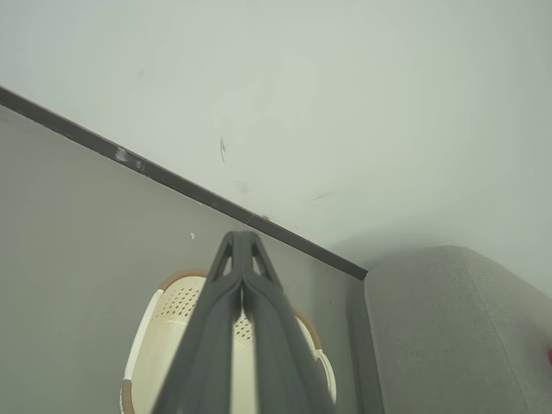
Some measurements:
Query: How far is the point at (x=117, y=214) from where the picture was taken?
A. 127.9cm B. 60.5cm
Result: B. 60.5cm
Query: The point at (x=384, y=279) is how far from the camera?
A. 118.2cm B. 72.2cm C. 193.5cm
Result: B. 72.2cm
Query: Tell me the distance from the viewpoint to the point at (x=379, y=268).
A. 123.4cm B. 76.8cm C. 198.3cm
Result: B. 76.8cm
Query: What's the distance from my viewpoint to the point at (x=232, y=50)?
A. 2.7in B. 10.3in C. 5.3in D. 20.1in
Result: D. 20.1in
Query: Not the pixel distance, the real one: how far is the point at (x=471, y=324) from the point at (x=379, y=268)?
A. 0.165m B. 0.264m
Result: B. 0.264m
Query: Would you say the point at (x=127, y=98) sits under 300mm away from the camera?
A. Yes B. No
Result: B. No
